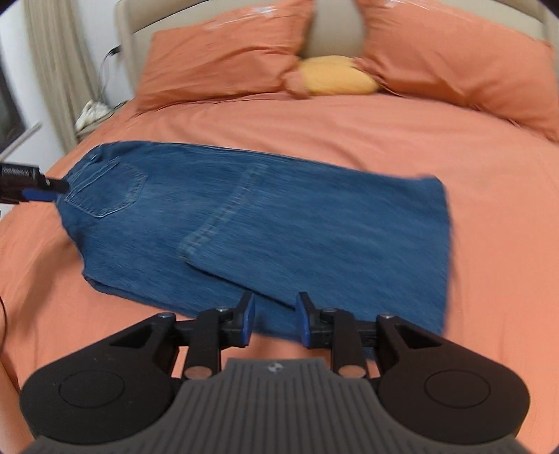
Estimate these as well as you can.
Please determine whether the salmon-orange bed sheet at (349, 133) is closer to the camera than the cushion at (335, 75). yes
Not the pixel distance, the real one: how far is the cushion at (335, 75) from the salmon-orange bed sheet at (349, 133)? 263 mm
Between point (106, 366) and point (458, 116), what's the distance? 655 mm
